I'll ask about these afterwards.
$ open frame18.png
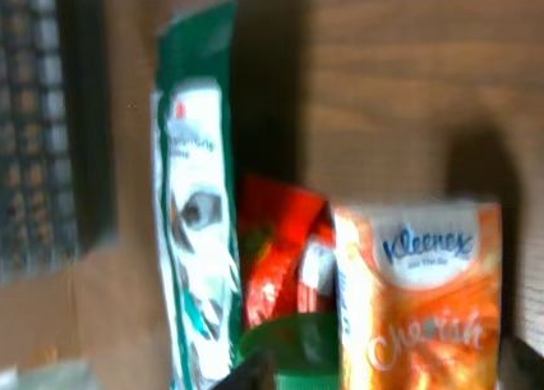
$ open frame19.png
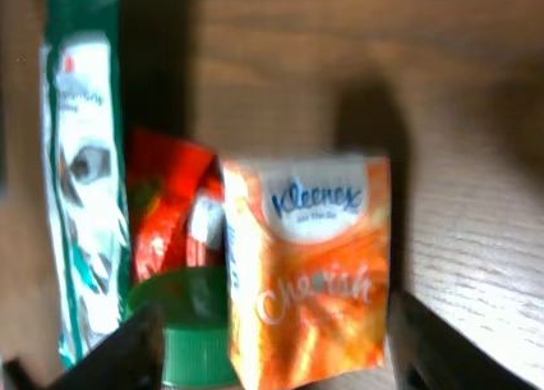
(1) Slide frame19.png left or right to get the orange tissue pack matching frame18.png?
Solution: Right
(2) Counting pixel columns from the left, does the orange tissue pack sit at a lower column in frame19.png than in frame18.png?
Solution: Yes
